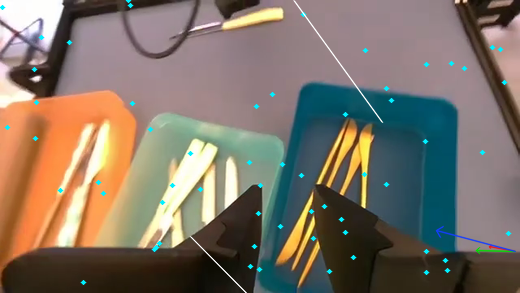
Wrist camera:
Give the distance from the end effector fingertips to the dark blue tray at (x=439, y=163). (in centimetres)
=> approx. 28.8 cm
